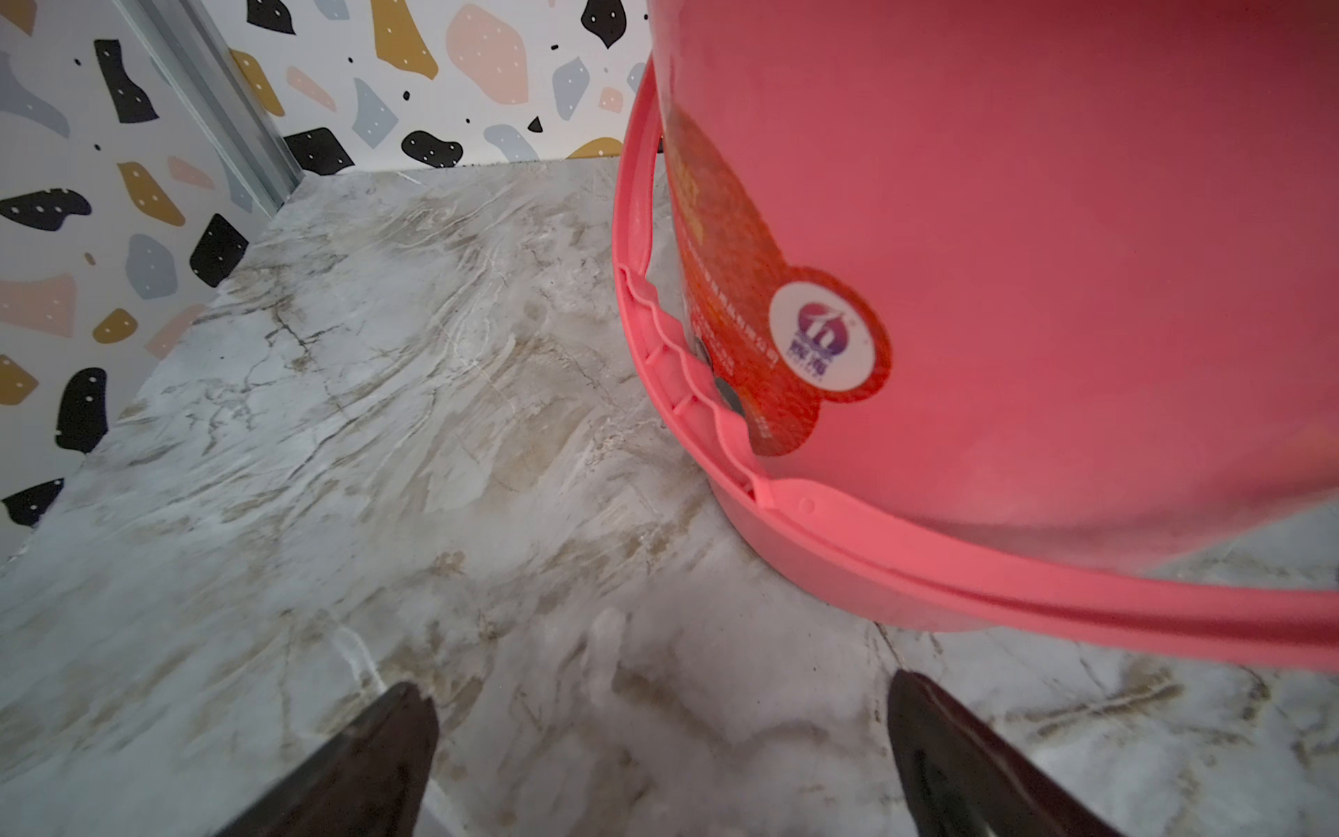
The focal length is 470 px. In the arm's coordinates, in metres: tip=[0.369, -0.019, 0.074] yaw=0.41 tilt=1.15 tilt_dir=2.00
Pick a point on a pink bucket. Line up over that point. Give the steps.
Pink bucket: at (1006, 210)
Spot straight below the gripper: (670, 751)
Gap right in the picture ≈ 0.043 m
Gap up in the picture ≈ 0.032 m
Picture right, in the arm's axes = (cos(yaw), sin(yaw)) = (cos(0.41), sin(0.41)) = (0.917, 0.399)
Picture up, in the arm's axes = (-sin(yaw), cos(yaw)) = (-0.399, 0.917)
Move = gap right × picture right + gap up × picture up = 0.043 × (0.917, 0.399) + 0.032 × (-0.399, 0.917) = (0.027, 0.047) m
Target = tip + move = (0.369, -0.019) + (0.027, 0.047) = (0.396, 0.028) m
Length of the move = √(0.027² + 0.047²) = 0.054 m
Already lined up (within 0.02 m)? 0.054 ≥ 0.02, so no
